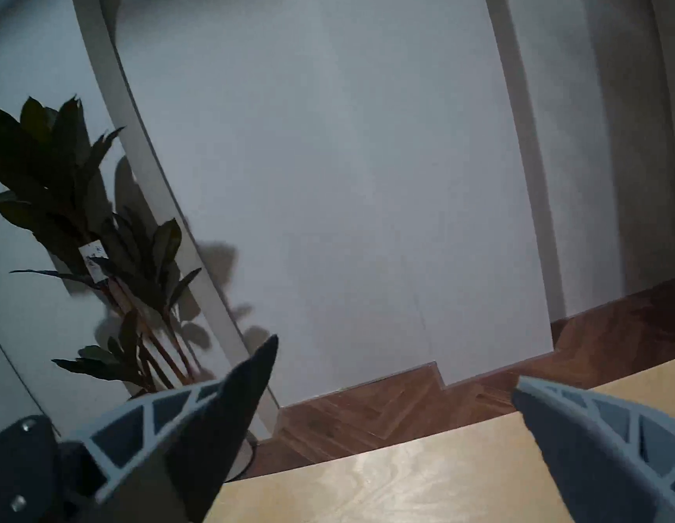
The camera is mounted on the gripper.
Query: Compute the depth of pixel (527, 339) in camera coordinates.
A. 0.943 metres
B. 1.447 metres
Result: B
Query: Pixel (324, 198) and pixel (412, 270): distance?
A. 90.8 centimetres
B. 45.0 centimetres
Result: B
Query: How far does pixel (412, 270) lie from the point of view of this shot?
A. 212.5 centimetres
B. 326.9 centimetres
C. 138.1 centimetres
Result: C
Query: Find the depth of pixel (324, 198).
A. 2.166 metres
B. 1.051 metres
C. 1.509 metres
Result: C
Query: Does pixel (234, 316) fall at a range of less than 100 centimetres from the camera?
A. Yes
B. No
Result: B
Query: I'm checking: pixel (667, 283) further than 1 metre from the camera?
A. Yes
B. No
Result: A
